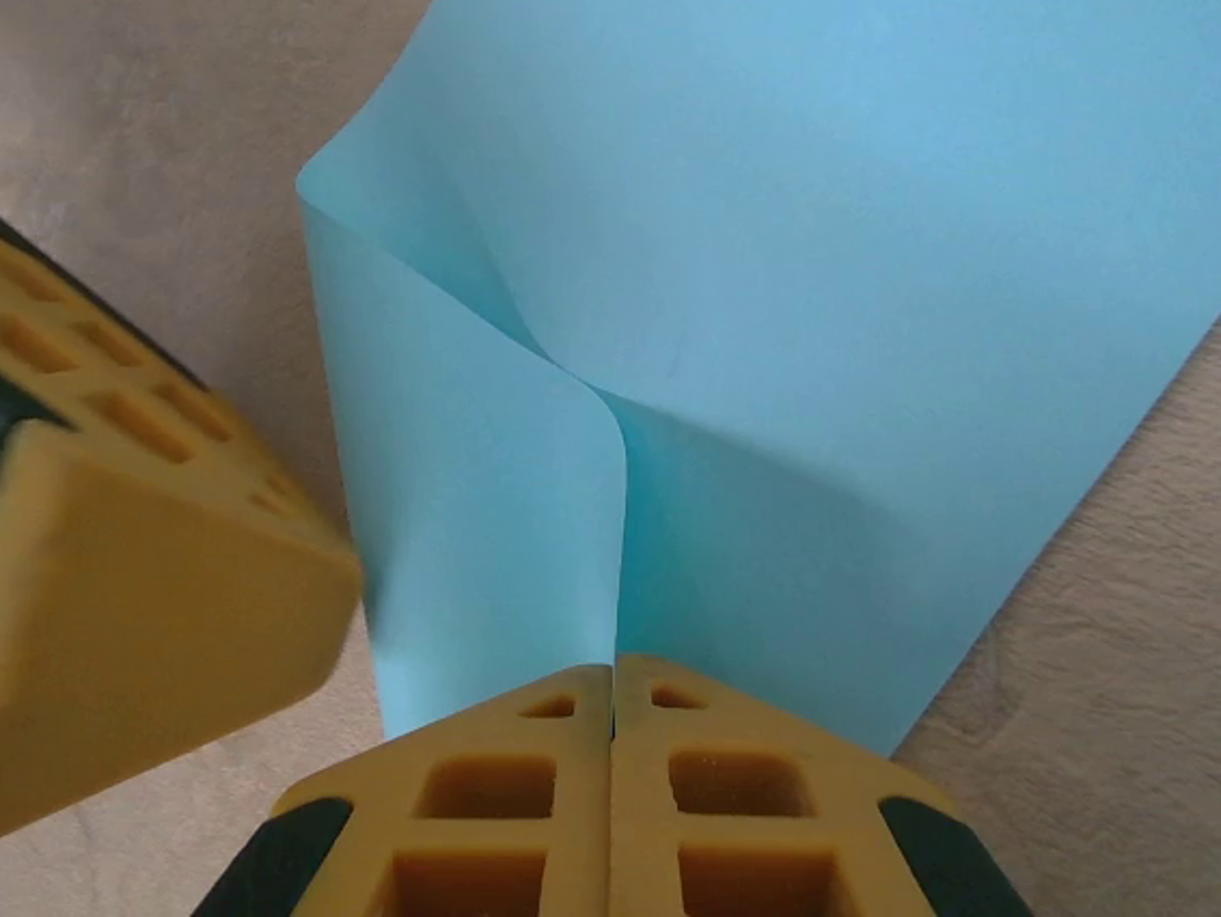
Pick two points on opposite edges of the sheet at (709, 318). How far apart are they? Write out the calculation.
True size ≈ 10.5 cm
Edges: (318, 318), (1217, 318)
Size in pixels = 1217 - 318 = 899 px
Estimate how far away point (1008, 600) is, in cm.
7.8
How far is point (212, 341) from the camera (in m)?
0.134
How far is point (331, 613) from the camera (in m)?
0.090
